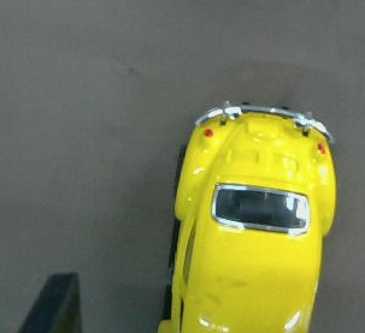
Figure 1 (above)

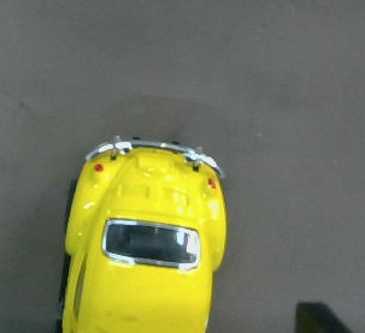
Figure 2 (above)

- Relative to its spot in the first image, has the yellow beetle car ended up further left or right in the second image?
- left
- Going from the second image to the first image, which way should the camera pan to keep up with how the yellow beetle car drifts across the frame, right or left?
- right
